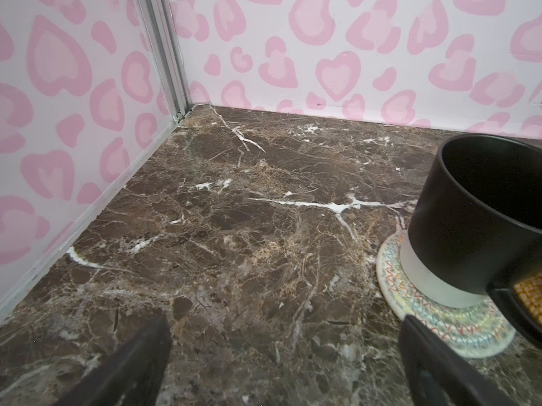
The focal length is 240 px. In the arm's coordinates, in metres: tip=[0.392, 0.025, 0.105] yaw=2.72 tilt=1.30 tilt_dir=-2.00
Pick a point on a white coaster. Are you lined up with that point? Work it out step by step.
White coaster: at (460, 326)
Spot straight below the gripper: (277, 390)
Offset right in the image ≈ 0.140 m
Offset up in the image ≈ 0.034 m
Image right, in the arm's axes = (cos(yaw), sin(yaw)) = (cos(2.72), sin(2.72)) = (-0.912, 0.409)
Image up, in the arm's axes = (-sin(yaw), cos(yaw)) = (-0.409, -0.912)
Move = offset right × image right + offset up × image up = 0.140 × (-0.912, 0.409) + 0.034 × (-0.409, -0.912) = (-0.142, 0.026) m
New position = tip + move = (0.392, 0.025) + (-0.142, 0.026) = (0.250, 0.051) m
Length of the move = √((-0.142)² + 0.026²) = 0.144 m
Lined up (within 0.02 m)? 0.144 ≥ 0.02, so no
